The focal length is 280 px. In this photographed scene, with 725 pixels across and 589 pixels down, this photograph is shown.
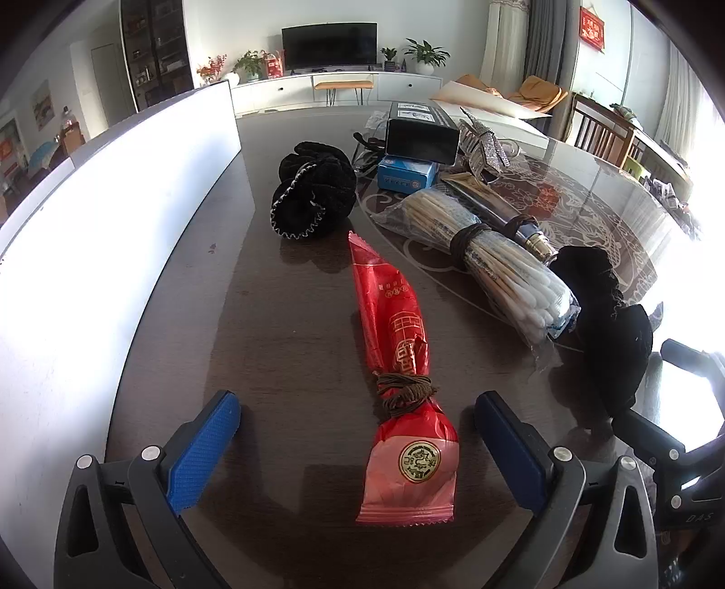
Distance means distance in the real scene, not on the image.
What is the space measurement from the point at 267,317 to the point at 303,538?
0.11m

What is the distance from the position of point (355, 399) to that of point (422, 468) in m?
0.05

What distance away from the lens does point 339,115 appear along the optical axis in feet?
1.22

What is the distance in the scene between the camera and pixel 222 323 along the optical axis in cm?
14.0

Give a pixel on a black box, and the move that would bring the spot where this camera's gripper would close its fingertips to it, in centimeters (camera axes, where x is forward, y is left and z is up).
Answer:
(422, 136), offset (4.9, -5.1, 17.2)

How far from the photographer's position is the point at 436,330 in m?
0.14

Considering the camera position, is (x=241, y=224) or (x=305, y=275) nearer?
(x=305, y=275)

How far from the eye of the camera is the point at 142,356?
0.13 m

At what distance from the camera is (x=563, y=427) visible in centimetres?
10.3

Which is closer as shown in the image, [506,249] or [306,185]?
[506,249]

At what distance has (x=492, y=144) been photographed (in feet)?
0.65

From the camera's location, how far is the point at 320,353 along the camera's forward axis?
0.426 ft

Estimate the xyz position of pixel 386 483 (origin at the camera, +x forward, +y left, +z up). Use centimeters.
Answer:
(7.4, -0.9, -5.1)

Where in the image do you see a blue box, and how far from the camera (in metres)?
(406, 175), 0.193 metres

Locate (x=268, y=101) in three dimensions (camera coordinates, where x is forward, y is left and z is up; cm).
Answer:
(197.6, 82.6, 200.9)

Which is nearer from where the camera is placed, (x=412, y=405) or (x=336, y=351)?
(x=412, y=405)

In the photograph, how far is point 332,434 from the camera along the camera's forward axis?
0.11 metres

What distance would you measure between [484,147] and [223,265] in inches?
9.19

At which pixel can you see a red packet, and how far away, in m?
(414,448), 0.080 m

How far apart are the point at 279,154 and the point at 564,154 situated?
511mm

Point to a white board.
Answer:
(91, 227)
